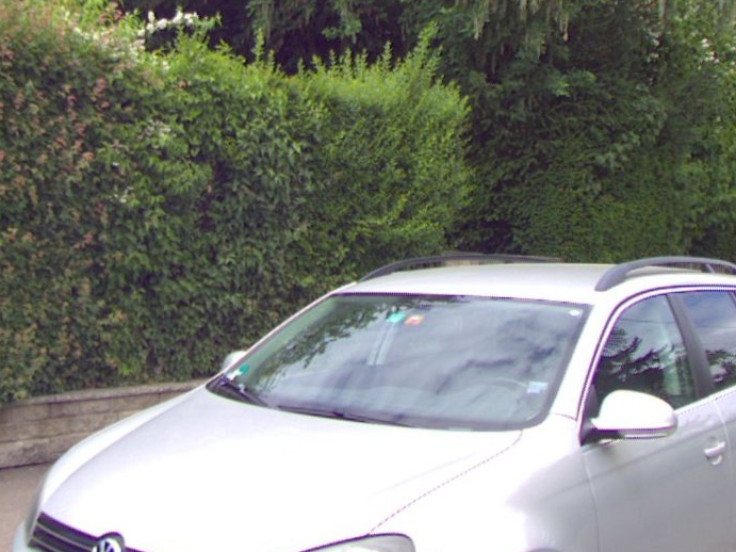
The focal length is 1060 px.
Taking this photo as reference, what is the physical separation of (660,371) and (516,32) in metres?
6.61

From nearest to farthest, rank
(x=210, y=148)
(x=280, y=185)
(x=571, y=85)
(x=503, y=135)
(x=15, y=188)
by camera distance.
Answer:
(x=15, y=188) → (x=210, y=148) → (x=280, y=185) → (x=571, y=85) → (x=503, y=135)

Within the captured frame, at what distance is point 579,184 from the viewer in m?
11.0

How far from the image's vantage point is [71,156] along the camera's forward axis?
6.19m

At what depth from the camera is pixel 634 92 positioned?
11.2 m

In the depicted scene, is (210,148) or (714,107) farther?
(714,107)

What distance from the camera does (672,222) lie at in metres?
12.2

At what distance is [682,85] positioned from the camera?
40.1ft

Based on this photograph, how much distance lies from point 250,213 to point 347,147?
1.01 metres

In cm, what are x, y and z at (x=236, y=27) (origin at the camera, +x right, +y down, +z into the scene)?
(-163, -298, 1305)

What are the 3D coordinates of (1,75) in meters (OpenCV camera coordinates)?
(-2.09, -1.11, 5.76)

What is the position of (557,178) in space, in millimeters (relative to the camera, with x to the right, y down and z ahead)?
(1799, -930, 10999)

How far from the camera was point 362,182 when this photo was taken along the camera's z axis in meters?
8.35

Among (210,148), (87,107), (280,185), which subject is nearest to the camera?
(87,107)

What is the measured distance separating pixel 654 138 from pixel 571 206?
127cm

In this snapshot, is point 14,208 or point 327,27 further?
point 327,27

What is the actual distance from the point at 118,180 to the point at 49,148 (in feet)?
1.82

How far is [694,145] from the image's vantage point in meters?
12.5

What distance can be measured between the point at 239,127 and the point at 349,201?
54.2 inches

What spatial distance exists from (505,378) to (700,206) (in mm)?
8313

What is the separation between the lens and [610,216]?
11308 millimetres

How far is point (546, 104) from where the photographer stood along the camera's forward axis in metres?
10.8
